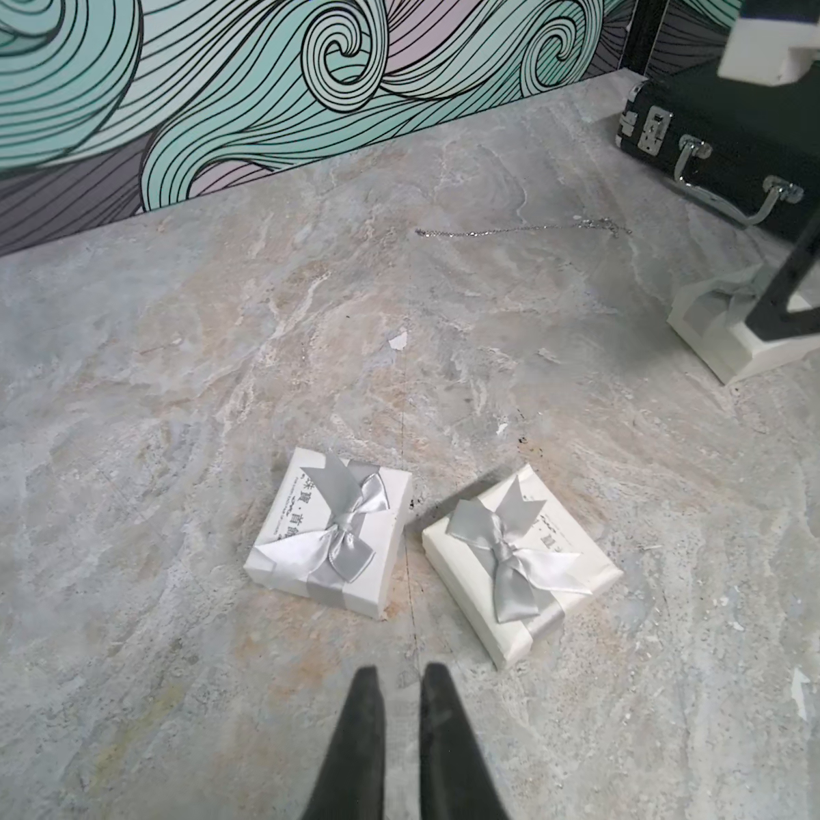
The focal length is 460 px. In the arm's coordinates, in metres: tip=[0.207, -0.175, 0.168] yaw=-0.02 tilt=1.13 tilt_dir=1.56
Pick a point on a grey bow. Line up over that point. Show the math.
Grey bow: at (532, 573)
Where the gripper would land: (410, 747)
Gap right in the picture ≈ 0.062 m
Gap up in the picture ≈ 0.063 m
Picture right, in the arm's axes = (cos(yaw), sin(yaw)) = (cos(-0.02), sin(-0.02)) = (1.000, -0.020)
Picture up, in the arm's axes = (-sin(yaw), cos(yaw)) = (0.020, 1.000)
Move = gap right × picture right + gap up × picture up = 0.062 × (1.000, -0.020) + 0.063 × (0.020, 1.000) = (0.063, 0.062) m
New position = tip + move = (0.207, -0.175) + (0.063, 0.062) = (0.270, -0.113) m
Distance to move = √(0.063² + 0.062²) = 0.088 m
Lined up already (within 0.02 m)? 0.088 ≥ 0.02, so no
